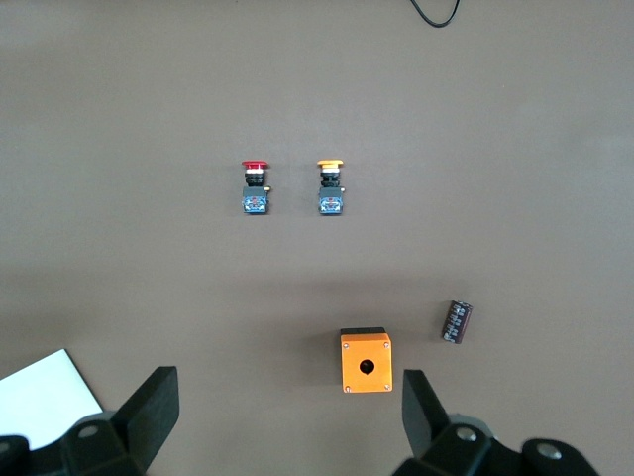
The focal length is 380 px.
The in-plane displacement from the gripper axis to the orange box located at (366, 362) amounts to 8.3 cm right and 16.9 cm down.
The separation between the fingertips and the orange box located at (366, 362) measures 43.1 cm.
